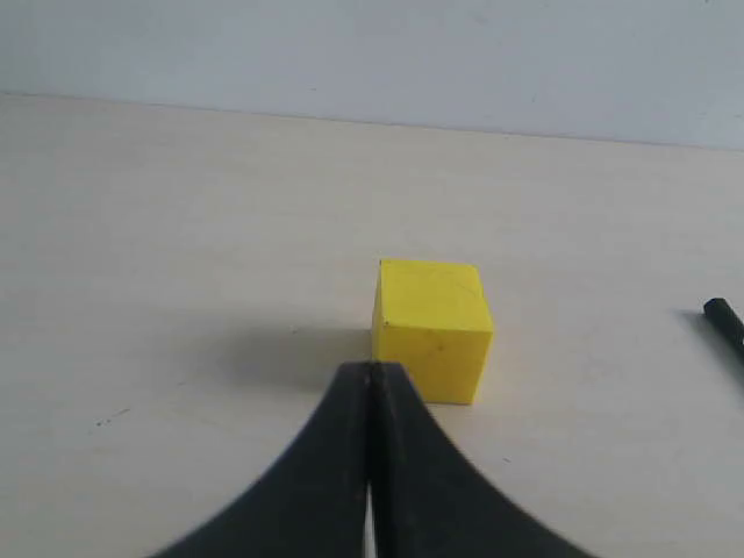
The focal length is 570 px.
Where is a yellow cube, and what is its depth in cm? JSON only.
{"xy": [433, 324], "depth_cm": 30.8}
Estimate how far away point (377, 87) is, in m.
0.638
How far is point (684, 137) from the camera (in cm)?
67.9
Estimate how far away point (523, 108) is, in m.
0.654
